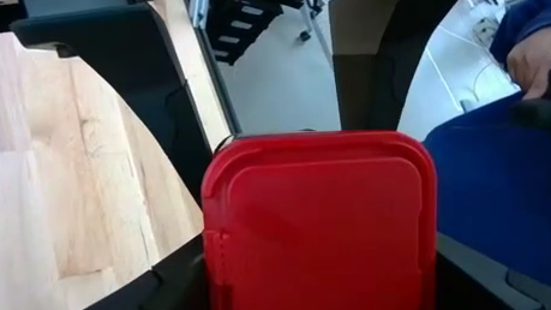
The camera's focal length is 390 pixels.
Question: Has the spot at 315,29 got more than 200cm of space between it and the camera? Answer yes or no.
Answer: Yes

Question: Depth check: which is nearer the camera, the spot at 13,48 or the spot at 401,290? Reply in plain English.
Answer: the spot at 401,290

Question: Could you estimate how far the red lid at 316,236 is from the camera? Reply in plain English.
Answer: Its depth is about 7.2cm.

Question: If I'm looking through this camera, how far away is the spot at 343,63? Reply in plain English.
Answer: About 12.9cm.

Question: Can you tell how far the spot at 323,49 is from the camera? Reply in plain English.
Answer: It's roughly 262.6cm from the lens.

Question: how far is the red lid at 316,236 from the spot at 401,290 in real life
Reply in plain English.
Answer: Roughly 2.1cm in a straight line.

